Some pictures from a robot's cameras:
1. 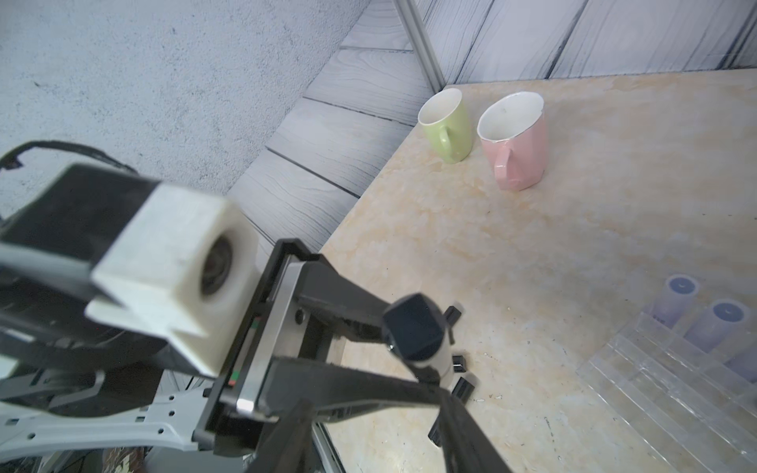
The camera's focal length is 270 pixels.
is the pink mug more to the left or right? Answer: Right
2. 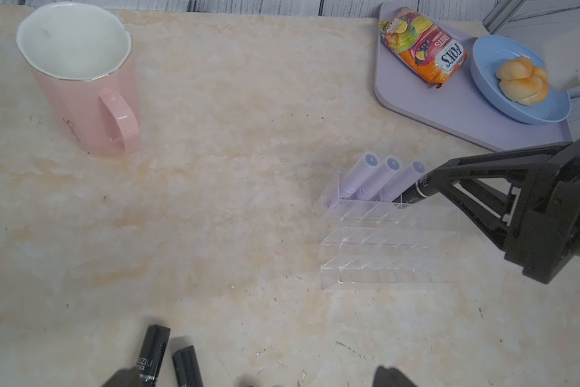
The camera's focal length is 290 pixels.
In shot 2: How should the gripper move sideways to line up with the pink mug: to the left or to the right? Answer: Left
